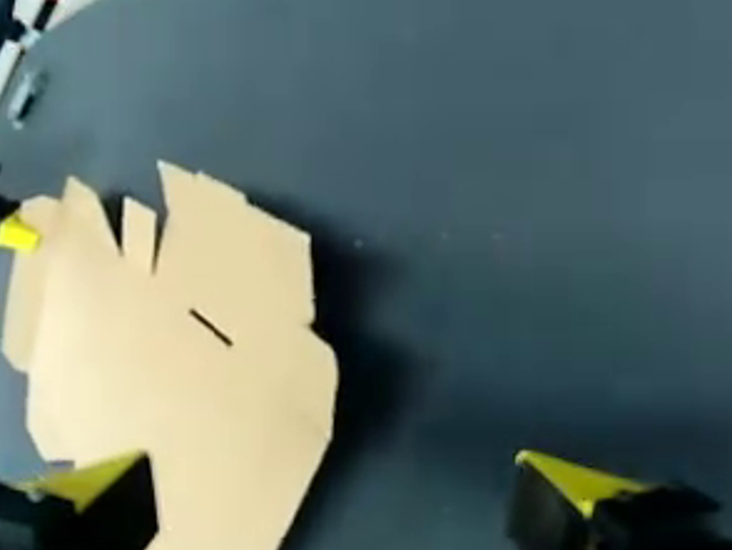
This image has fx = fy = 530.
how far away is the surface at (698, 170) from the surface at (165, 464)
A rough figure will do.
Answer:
36 cm
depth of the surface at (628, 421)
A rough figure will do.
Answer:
20 cm
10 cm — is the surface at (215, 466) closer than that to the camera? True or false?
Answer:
false
